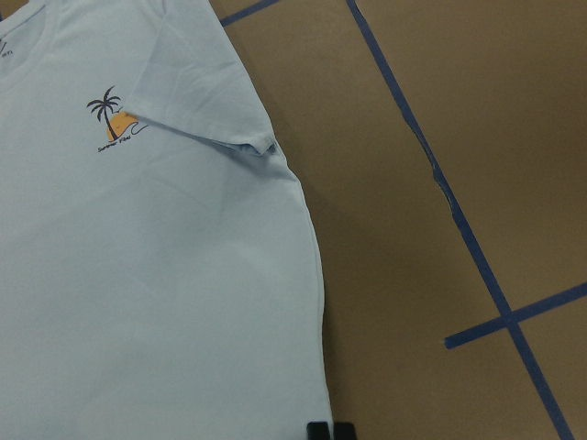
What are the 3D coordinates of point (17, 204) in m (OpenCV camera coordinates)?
(-0.307, -0.015, 0.469)

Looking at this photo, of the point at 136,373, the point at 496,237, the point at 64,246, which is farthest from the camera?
the point at 64,246

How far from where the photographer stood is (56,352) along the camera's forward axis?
427 mm

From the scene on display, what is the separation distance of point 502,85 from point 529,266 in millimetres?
175

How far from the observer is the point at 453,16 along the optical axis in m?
0.432

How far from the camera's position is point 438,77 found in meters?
0.422

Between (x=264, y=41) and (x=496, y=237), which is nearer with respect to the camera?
(x=496, y=237)

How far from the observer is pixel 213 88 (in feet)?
1.506

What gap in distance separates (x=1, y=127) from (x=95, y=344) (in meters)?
0.282

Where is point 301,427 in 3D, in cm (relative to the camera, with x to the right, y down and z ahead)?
(0.6, 18.4, 37.3)

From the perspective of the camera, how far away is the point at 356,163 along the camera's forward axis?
41.8cm

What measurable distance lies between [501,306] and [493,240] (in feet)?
0.192

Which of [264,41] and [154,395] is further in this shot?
[264,41]

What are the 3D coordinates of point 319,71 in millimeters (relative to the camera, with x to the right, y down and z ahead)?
(26, -155, 445)

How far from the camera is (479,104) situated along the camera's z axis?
16.13 inches

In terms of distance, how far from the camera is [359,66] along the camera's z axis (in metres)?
0.438

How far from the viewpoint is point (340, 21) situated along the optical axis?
0.452m

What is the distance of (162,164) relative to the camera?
450 mm

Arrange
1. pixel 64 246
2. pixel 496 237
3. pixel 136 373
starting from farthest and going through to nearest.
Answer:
pixel 64 246, pixel 136 373, pixel 496 237

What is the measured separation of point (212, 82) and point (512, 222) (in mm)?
333

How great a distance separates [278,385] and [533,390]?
21.7 cm

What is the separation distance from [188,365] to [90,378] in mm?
102
